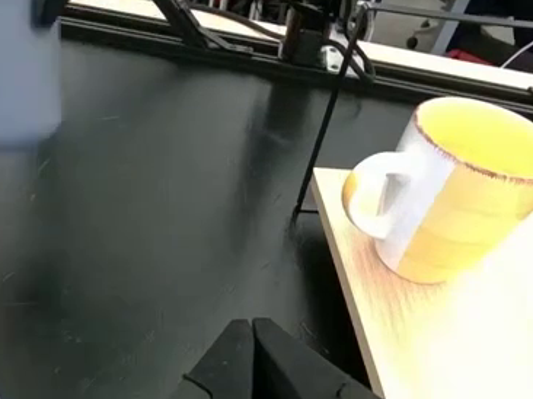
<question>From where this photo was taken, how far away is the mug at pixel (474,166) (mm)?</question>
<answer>Around 255 mm</answer>
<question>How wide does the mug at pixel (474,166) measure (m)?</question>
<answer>Around 0.087 m</answer>
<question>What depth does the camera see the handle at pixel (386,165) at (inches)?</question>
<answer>Around 11.6 in</answer>
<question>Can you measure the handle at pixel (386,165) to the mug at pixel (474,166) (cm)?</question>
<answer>Around 5.2 cm</answer>
